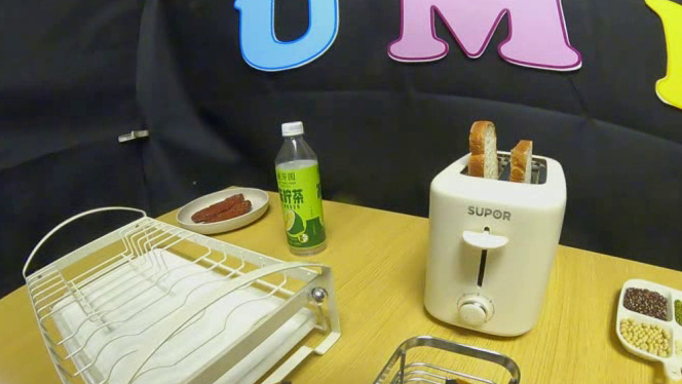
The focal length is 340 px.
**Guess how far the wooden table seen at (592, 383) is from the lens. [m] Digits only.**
0.187

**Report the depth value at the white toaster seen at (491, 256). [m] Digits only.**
0.248

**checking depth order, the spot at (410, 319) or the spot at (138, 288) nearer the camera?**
spot at (410, 319)

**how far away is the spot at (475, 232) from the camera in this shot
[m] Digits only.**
0.251

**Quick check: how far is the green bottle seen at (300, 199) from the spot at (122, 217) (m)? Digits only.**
0.851

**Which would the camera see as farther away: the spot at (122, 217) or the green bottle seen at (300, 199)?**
spot at (122, 217)

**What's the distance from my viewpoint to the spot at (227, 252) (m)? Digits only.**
0.368

